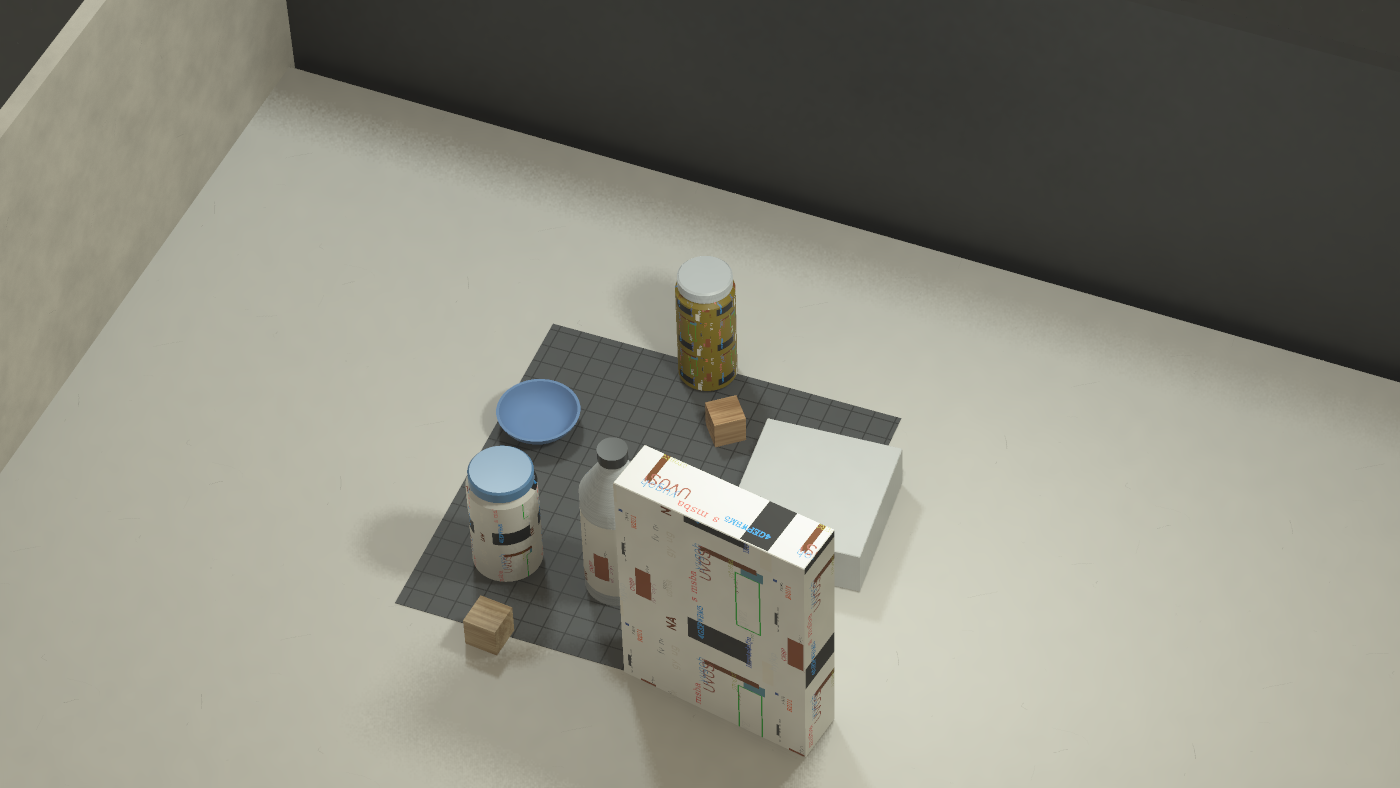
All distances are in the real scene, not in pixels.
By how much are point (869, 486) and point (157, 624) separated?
71.6 centimetres

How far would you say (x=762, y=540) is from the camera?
3786mm

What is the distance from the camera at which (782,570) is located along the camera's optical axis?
3.78 m

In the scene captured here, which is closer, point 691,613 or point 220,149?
point 691,613

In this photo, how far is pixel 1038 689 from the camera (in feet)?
13.19

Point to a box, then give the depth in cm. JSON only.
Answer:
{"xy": [726, 599], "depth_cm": 386.3}

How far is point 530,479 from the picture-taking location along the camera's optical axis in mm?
4039

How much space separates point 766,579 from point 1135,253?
71.9 centimetres

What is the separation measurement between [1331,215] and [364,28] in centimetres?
109.7

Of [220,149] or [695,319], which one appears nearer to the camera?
[695,319]

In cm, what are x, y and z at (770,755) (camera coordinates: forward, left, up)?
(397.4, -6.7, -34.5)

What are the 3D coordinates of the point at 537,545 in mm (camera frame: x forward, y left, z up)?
(4107, 160, -150)

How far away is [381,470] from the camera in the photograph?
4.23 m

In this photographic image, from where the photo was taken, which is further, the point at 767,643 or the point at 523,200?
the point at 523,200

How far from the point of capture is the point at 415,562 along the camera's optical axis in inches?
163.26

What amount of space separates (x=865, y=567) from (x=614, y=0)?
68.8 centimetres

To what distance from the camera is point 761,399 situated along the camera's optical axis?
4.28 m

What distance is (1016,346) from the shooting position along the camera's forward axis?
170.27 inches
